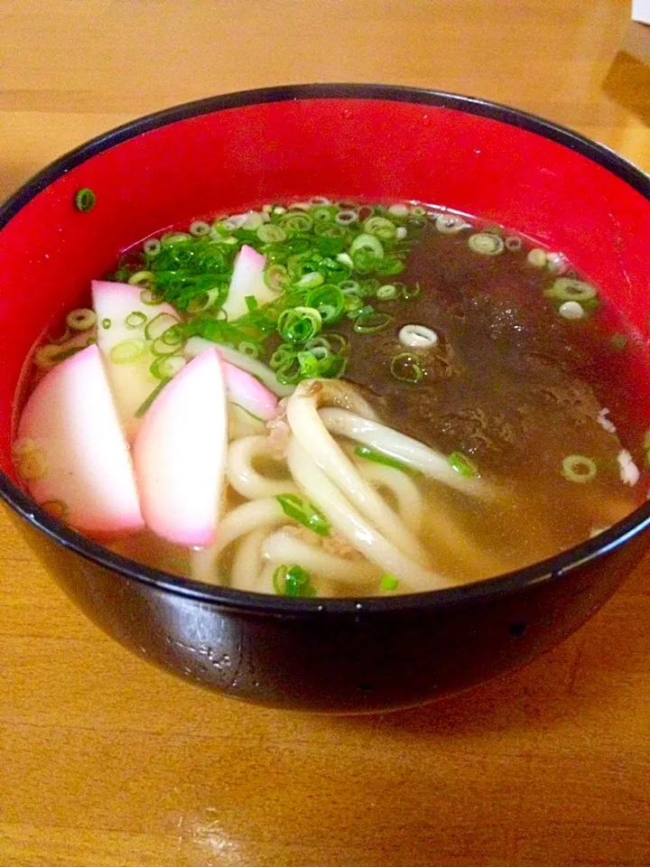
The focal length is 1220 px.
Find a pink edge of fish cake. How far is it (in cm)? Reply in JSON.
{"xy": [184, 453], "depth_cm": 29.5}
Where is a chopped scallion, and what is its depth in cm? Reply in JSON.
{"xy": [304, 513], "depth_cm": 28.9}
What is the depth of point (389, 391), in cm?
32.2
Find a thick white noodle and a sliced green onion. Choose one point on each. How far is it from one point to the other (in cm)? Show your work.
Thick white noodle: at (344, 467), depth ≈ 29.4 cm
Sliced green onion: at (571, 290), depth ≈ 35.0 cm
Gap in the image plane ≈ 8.2 cm
Depth gap = 35.0 − 29.4 = 5.6 cm
Distance = √(gap in the image plane² + depth gap²) = √(8.2² + 5.6²) = 9.9 cm
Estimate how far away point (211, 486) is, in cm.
28.9
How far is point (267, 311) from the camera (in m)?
0.34
